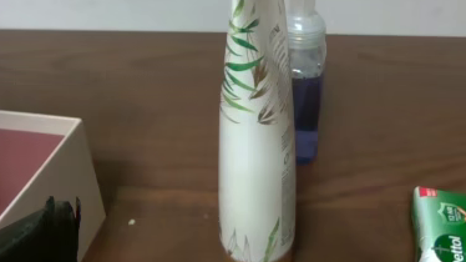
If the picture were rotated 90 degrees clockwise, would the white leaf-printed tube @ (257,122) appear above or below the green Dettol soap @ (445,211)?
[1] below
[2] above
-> [2]
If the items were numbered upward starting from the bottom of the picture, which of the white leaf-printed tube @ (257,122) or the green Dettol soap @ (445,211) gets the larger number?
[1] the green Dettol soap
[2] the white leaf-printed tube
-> [2]
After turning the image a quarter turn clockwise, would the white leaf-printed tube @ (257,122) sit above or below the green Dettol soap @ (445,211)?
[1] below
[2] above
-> [2]
